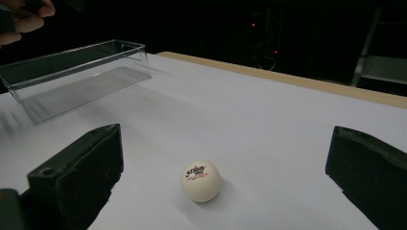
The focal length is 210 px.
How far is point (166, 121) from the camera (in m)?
0.341
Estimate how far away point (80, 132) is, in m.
0.336
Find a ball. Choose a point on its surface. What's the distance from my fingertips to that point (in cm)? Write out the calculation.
Where the fingertips would meet: at (219, 127), depth ≈ 11.2 cm
Ball: at (200, 181), depth ≈ 18.9 cm
Ahead = object depth − fingertip depth = 18.9 − 11.2 = 7.7 cm
Right of the fingertips ≈ -1.1 cm
Down from the fingertips ≈ 5.4 cm
Distance = √(ahead² + right² + down²) = √(7.7² + (-1.1)² + 5.4²) = 9.5 cm
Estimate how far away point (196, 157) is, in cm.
26.7
